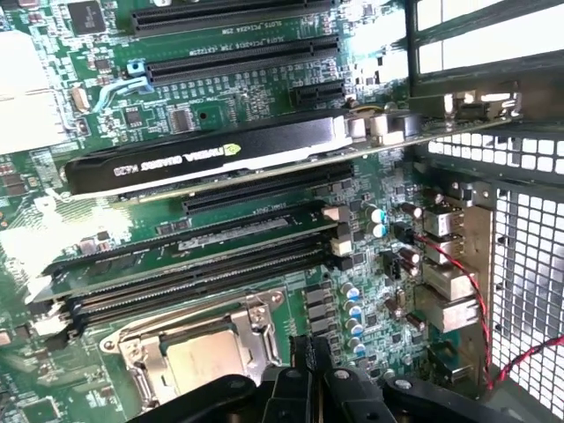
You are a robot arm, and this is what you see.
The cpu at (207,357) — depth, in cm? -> 19.7 cm
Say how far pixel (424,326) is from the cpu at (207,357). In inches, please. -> 5.5 in
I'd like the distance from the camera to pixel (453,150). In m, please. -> 0.169 m
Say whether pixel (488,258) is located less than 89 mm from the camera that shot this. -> no
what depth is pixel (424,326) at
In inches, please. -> 8.9 in
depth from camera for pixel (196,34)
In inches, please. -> 6.2 in
